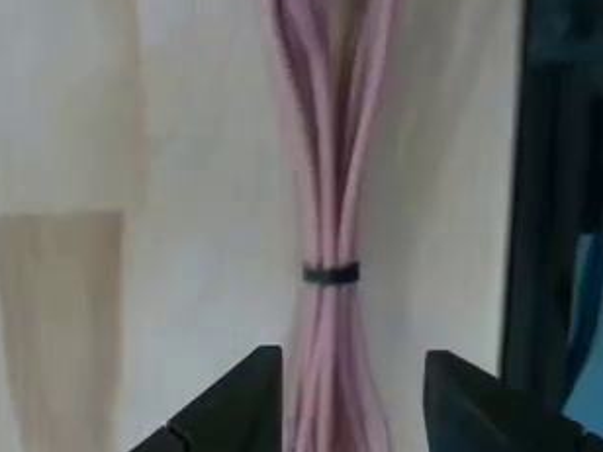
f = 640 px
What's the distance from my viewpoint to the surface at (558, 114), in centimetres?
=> 16.9 cm
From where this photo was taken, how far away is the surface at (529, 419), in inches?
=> 3.0 in
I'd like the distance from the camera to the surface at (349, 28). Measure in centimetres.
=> 14.8 cm
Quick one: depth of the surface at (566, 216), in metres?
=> 0.176 m
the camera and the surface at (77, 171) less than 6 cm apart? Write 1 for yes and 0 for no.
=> 0
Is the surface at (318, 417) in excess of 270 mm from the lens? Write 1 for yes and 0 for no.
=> 0
